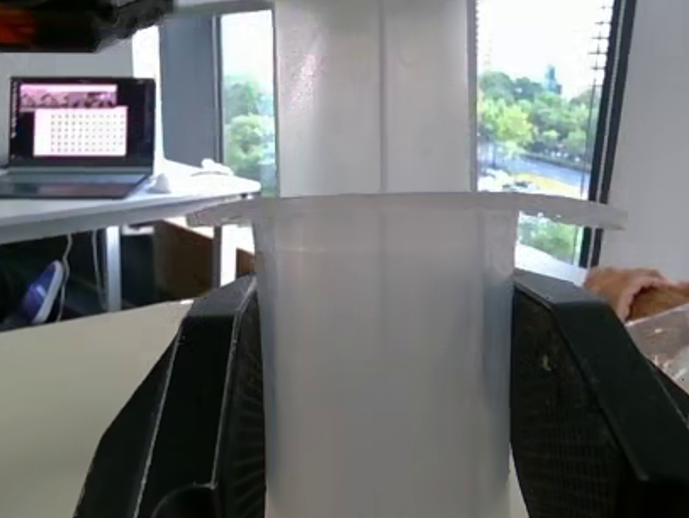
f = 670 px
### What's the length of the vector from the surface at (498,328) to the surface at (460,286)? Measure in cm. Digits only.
0.8

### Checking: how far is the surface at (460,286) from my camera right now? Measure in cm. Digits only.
8.2

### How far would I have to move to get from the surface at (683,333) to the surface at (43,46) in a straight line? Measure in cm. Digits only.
41.1

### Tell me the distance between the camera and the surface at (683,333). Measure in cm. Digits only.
42.5

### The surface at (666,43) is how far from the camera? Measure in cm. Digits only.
82.4

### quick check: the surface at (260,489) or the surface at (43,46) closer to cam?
surface at (260,489)

